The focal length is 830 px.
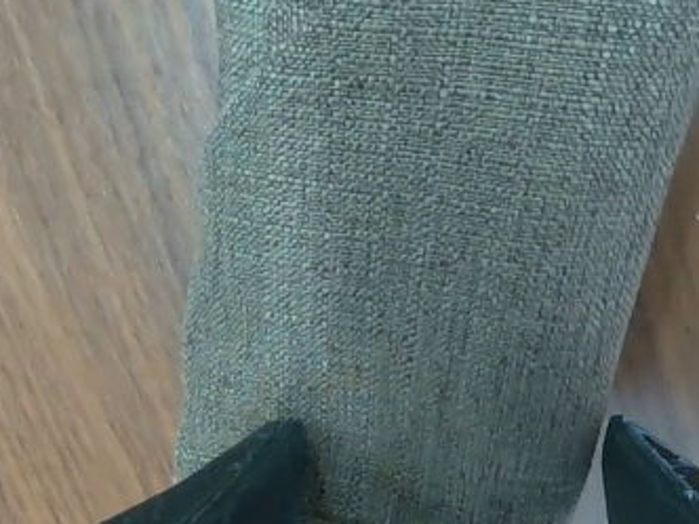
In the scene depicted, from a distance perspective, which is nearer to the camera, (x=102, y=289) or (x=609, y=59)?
(x=609, y=59)

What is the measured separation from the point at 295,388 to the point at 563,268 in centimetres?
5.0

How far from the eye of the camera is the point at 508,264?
0.416 ft

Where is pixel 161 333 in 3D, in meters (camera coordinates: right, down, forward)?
(-0.039, 0.015, 0.181)

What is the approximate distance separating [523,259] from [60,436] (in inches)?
4.96

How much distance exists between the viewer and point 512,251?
126 mm

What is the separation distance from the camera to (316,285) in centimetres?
13.7

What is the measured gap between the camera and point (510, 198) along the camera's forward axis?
0.124 metres

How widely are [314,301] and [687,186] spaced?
67mm

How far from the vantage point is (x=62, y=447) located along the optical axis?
20.0cm

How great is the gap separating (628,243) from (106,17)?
0.102m

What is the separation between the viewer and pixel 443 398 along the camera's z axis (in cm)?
13.6

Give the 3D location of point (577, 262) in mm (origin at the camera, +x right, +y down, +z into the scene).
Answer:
(35, 0, 125)

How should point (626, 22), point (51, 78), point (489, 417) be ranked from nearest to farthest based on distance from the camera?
point (626, 22) → point (489, 417) → point (51, 78)

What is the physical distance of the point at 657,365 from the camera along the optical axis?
5.91 inches

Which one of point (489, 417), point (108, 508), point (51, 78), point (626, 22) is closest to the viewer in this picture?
point (626, 22)

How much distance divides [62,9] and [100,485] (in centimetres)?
10.6

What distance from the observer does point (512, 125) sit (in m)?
0.121

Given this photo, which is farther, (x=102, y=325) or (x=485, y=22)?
(x=102, y=325)

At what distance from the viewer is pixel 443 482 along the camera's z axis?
14.0 centimetres

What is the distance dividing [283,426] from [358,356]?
0.018 meters

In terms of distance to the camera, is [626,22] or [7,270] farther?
[7,270]

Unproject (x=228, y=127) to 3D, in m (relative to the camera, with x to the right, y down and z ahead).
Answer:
(-0.019, -0.021, 0.138)
